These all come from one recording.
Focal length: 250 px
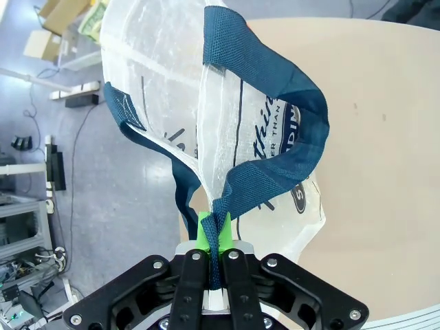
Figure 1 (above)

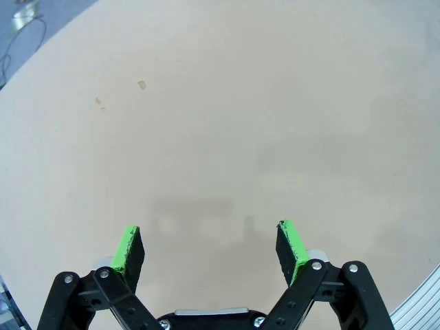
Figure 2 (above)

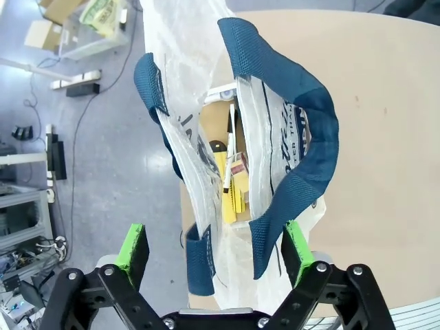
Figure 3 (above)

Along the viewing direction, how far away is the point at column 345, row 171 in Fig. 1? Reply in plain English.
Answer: Around 1.2 feet.
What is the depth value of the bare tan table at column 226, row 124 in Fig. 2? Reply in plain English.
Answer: Close to 0.8 feet.
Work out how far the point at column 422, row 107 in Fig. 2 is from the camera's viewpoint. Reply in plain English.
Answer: 0.8 feet from the camera.
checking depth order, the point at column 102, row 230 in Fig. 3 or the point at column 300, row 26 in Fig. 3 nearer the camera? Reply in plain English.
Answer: The point at column 300, row 26 in Fig. 3 is in front.
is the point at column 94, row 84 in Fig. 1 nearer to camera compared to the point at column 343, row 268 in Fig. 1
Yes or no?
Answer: no
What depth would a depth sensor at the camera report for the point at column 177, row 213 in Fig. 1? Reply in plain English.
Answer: 4.3 feet.
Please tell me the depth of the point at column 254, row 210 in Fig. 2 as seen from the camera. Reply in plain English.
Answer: The point at column 254, row 210 in Fig. 2 sits about 0.8 feet away.
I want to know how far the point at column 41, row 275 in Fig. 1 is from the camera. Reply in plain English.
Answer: About 4.6 feet.
